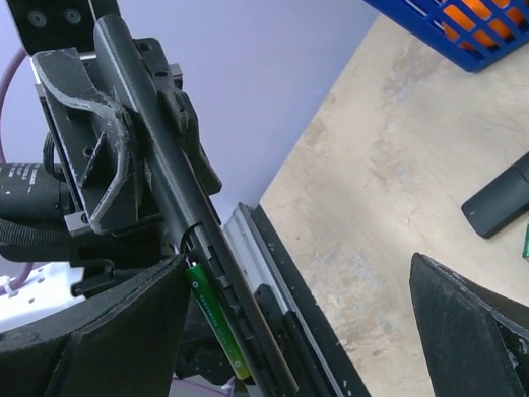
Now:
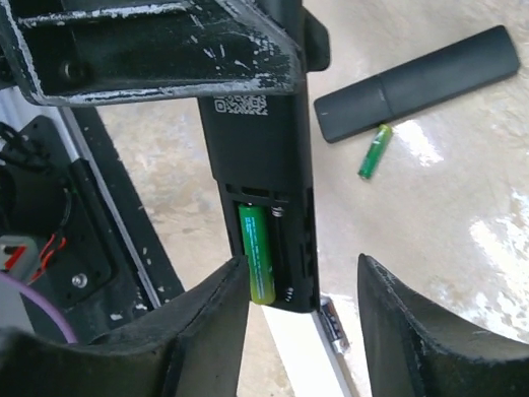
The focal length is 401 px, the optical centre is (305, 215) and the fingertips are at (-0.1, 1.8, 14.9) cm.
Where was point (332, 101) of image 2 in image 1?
[476, 200]
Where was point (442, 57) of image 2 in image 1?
out of view
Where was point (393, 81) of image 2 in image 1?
out of view
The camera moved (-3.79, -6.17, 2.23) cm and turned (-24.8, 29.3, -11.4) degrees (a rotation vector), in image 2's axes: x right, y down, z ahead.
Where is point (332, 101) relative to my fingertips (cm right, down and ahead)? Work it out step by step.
Match in image 1: (476, 200)
Lens distortion: small
Without the rotation = (476, 200) rotated by (24.8, -29.3, 11.4) degrees = (283, 34)
Shift in y = 34 - 101 = -67 px
Pixels from centre = 34 - 215 = -181 px
Depth = (focal length * move down - pixels from centre * move ahead) / shift = (401 * (-6.17) - (-181) * 2.23) / (-67) = (-2474.17 - (-403.63)) / (-67) = -2070.54 / (-67) = 30.9 cm
Right of the camera = (x - centre x) * depth / focal length = (332 - 305) * 30.9 / 401 = 2.1 cm
Down from the camera = (y - centre y) * depth / focal length = (101 - 215) * 30.9 / 401 = -8.8 cm
From the fingertips = (right, down, depth) - fingertips = (2.1, -8.8, 30.9) - (-0.1, 1.8, 14.9) = (2.2, -10.6, 16.0) cm
Between the fingers? no
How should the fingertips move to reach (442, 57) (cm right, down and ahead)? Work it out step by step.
Match in image 1: out of view, so can't triangulate
Depth ≈ 29.3 cm
Right of the camera ≈ 10.1 cm
Down from the camera ≈ -11.7 cm
From the fingertips = (right, down, depth) - fingertips = (10.1, -11.7, 29.3) - (-0.1, 1.8, 14.9) = (10.2, -13.5, 14.4) cm
Between the fingers? no
